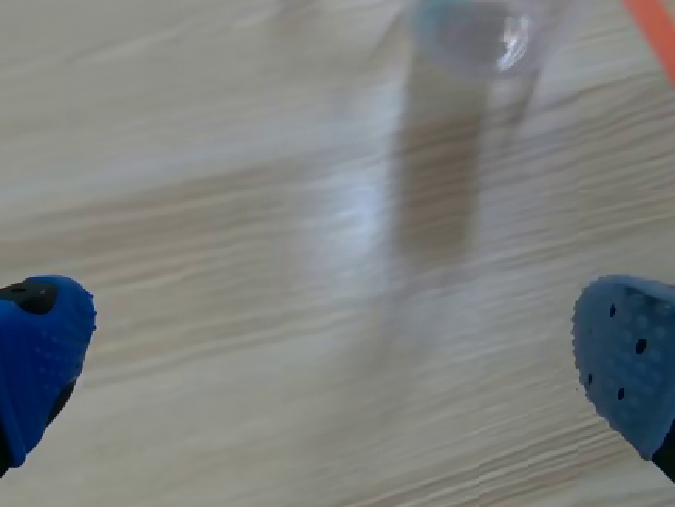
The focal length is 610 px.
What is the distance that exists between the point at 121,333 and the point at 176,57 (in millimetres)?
137

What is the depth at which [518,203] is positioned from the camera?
11.06 inches

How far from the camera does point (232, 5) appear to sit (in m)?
0.305

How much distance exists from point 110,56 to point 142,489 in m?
0.199

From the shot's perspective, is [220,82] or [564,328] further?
[220,82]

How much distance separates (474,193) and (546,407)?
0.317ft

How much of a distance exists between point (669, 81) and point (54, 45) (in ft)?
0.990

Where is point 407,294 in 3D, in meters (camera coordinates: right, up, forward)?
(0.029, -0.017, 0.259)

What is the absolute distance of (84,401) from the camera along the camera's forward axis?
0.746 ft

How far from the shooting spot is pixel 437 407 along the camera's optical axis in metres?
0.243

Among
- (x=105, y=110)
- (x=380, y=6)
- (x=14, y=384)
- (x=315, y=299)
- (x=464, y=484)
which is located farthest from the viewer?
(x=380, y=6)

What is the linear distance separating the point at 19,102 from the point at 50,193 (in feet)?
0.168

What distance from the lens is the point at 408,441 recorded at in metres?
0.237

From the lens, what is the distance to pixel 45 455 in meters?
0.219

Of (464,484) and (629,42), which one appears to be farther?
(629,42)

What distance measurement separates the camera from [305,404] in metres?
0.238

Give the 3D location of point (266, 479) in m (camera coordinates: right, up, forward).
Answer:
(-0.027, -0.086, 0.225)

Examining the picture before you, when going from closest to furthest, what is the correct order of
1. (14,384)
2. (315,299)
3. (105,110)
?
1. (14,384)
2. (315,299)
3. (105,110)

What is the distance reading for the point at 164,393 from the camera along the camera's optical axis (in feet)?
0.763

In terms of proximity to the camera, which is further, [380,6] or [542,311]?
[380,6]

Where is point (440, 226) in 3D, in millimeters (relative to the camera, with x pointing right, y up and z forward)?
(45, 12, 273)

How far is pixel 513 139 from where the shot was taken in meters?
0.293

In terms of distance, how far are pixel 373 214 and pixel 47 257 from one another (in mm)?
141
